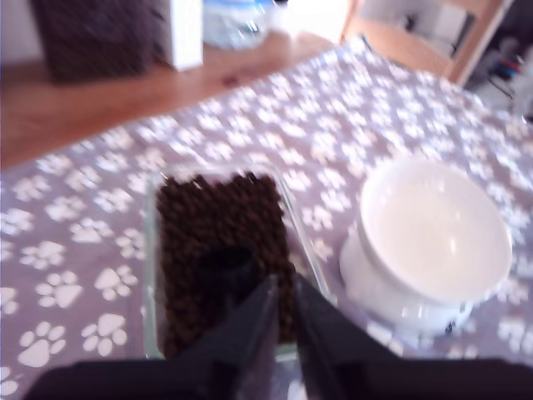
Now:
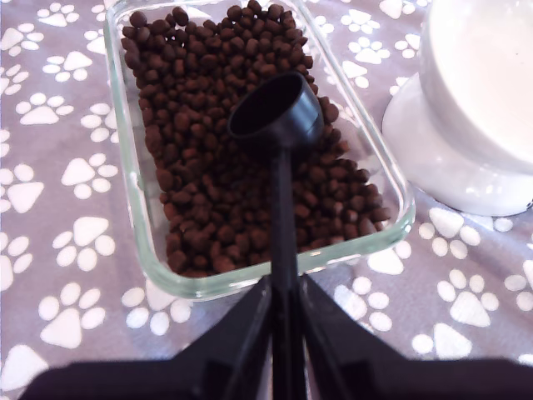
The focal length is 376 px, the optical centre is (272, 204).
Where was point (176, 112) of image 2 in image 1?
[185, 242]
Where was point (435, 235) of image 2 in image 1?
hidden
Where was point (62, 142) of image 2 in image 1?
[99, 255]
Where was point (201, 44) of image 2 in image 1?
[211, 198]
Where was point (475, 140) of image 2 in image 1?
[391, 278]
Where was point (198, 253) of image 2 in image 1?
[186, 347]
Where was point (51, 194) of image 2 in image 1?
[85, 295]
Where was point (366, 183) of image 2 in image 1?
hidden
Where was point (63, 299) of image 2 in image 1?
hidden
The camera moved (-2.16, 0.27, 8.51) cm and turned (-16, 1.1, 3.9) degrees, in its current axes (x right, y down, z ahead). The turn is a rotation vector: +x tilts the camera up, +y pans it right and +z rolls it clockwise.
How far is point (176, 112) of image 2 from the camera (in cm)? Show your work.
Match in image 1: (185, 242)
Lens distortion: small
Without the rotation = (185, 242) rotated by (16, -1.1, -3.9) degrees = (176, 142)
Disparity in y = 142 − 112 = 30 px
Pixels from centre = 142 − 204 = -62 px
Depth = (focal length × move down − pixels from centre × move ahead) ÷ disparity = (376 × 0.27 − (-62) × 8.51) ÷ 30 = (101.52 − (-527.62)) ÷ 30 = 629.14 ÷ 30 = 21.0 cm
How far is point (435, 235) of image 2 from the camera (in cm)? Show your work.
Match in image 1: hidden, so can't triangulate
Estimated depth ≈ 22.8 cm
